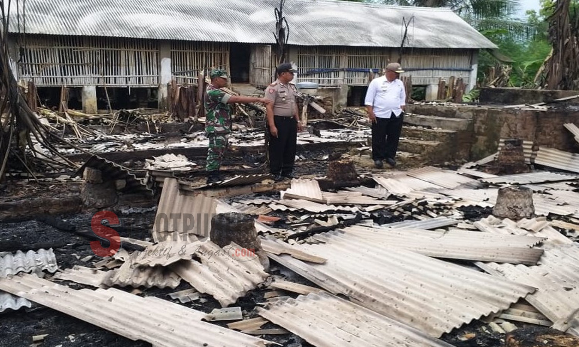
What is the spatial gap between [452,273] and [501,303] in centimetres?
51

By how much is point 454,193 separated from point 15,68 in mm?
14251

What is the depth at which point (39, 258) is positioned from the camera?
4336mm

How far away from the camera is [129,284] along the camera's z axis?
12.4ft

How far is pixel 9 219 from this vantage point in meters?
5.62

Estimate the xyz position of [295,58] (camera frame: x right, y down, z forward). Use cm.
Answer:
(25, -458, 2075)

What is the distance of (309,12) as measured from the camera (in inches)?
920

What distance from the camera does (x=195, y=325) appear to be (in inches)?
124

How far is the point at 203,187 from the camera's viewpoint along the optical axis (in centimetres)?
629

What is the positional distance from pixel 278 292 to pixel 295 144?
3.86m

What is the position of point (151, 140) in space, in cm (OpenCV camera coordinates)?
(-301, -73, 1141)

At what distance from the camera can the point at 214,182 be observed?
6676 mm

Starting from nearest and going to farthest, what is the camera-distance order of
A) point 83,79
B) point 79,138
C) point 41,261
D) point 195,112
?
point 41,261, point 79,138, point 195,112, point 83,79

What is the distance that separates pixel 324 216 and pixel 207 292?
2.24 metres

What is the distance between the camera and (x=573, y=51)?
12.4 m

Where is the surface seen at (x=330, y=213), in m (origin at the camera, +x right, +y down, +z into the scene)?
(0.46, 0.44, 5.87)

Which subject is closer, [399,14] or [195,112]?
[195,112]

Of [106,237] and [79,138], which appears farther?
[79,138]

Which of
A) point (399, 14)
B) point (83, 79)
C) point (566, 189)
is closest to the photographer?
point (566, 189)

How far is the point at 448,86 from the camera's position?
70.8 ft

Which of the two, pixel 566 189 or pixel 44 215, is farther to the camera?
pixel 566 189

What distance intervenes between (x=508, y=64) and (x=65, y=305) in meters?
26.9

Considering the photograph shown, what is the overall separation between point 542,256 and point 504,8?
2739 cm
